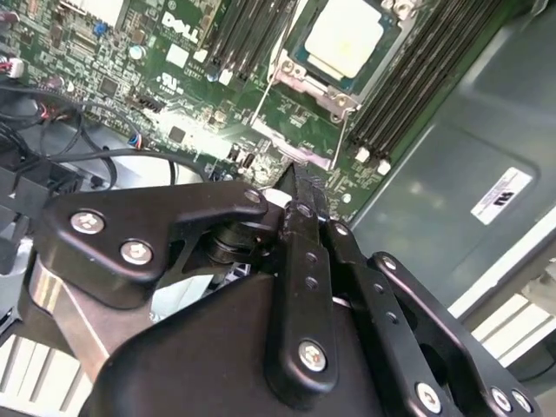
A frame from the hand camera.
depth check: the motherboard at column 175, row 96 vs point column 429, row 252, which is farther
The motherboard at column 175, row 96 is deeper.
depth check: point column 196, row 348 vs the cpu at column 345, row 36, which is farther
The cpu at column 345, row 36 is deeper.
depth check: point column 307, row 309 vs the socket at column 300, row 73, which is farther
The socket at column 300, row 73 is deeper.
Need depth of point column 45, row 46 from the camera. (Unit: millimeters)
Roughly 243 millimeters.
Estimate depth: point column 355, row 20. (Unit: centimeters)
I'd estimate 23.0 centimeters.
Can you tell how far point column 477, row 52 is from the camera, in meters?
The depth is 0.247 meters.
